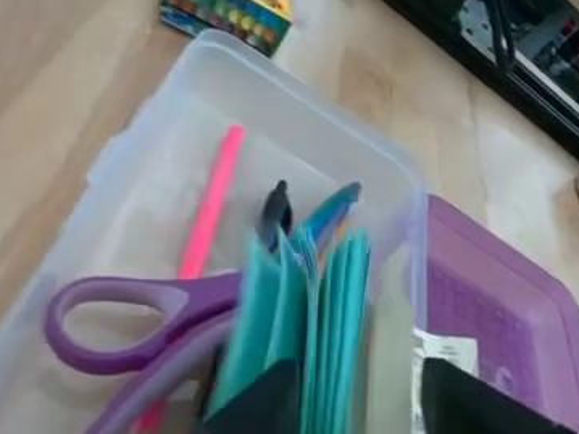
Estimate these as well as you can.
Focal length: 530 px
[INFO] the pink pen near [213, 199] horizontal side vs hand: Left
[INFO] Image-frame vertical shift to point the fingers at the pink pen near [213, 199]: Up
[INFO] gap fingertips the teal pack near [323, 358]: 0.012 m
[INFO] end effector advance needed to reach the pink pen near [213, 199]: 0.131 m
